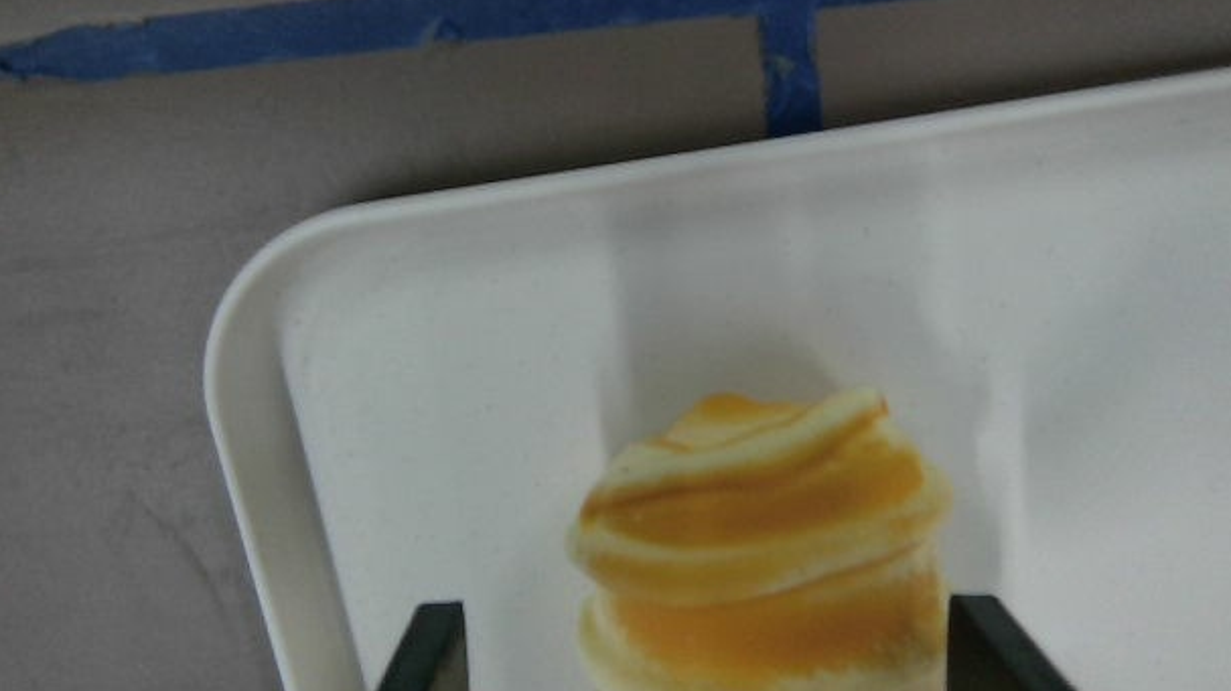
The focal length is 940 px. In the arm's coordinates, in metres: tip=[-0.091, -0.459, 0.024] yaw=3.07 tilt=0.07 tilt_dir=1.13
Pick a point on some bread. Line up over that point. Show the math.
Bread: at (761, 596)
Where the gripper would land: (702, 631)
Gap right in the picture: about 0.009 m
Gap up in the picture: about 0.013 m
Picture right, in the arm's axes = (cos(yaw), sin(yaw)) = (cos(3.07), sin(3.07)) = (-0.997, 0.072)
Picture up, in the arm's axes = (-sin(yaw), cos(yaw)) = (-0.072, -0.997)
Move = gap right * picture right + gap up * picture up = 0.009 * (-0.997, 0.072) + 0.013 * (-0.072, -0.997) = (-0.010, -0.012) m
Goal = tip + move = (-0.091, -0.459) + (-0.010, -0.012) = (-0.101, -0.471) m
Length of the move = sqrt((-0.010)^2 + (-0.012)^2) = 0.016 m
Lined up to begin with (within 0.02 m)? 0.016 < 0.02, so yes
